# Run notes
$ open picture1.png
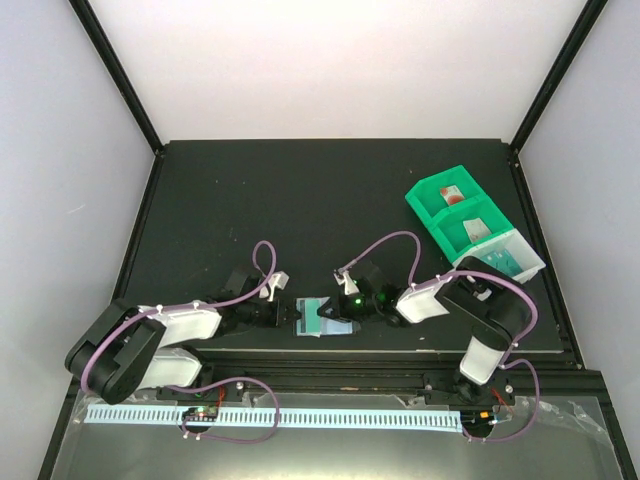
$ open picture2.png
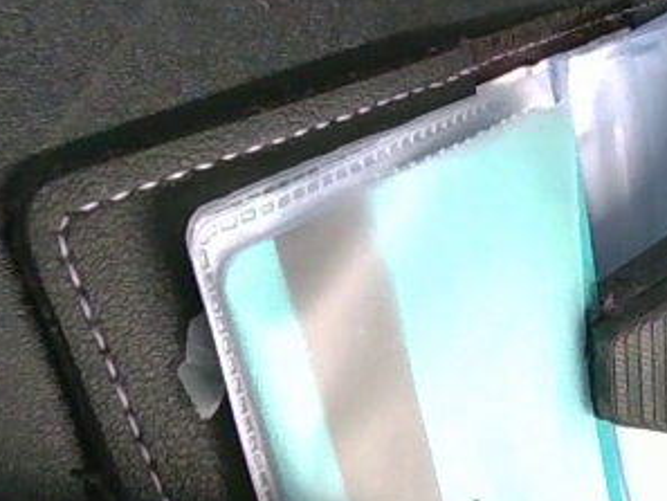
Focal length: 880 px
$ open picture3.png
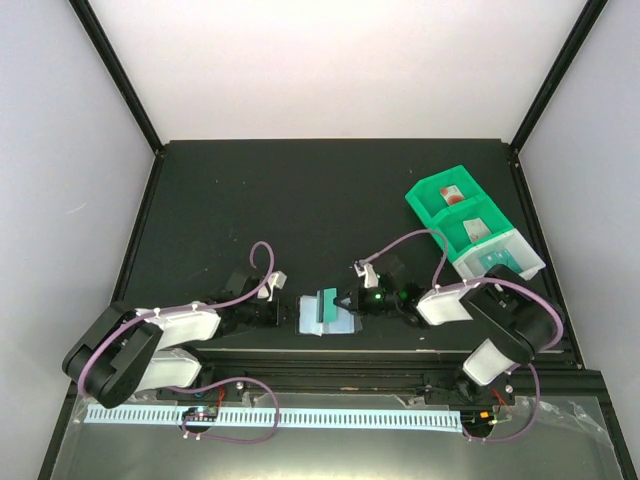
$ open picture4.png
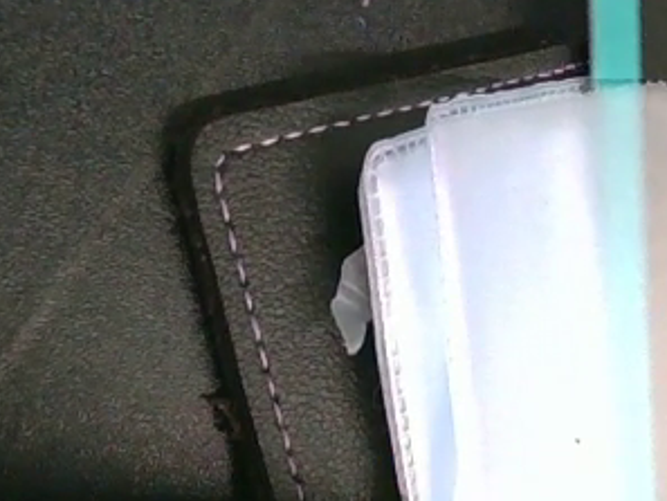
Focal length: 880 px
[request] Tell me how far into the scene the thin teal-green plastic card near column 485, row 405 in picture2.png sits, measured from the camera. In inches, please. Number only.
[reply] 4
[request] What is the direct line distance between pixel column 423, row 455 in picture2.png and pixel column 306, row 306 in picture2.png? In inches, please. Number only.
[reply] 1
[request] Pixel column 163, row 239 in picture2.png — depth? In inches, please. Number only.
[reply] 3
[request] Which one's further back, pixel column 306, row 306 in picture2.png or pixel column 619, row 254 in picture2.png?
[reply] pixel column 619, row 254 in picture2.png
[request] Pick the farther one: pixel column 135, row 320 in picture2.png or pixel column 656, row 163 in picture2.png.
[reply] pixel column 656, row 163 in picture2.png
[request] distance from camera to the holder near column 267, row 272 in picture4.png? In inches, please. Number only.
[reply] 4
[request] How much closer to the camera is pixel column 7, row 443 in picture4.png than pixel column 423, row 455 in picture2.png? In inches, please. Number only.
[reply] 1
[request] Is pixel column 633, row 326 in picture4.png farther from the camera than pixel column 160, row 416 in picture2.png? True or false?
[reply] true
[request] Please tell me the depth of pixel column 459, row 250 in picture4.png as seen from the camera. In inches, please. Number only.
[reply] 4
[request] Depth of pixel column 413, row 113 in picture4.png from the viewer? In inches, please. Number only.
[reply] 4
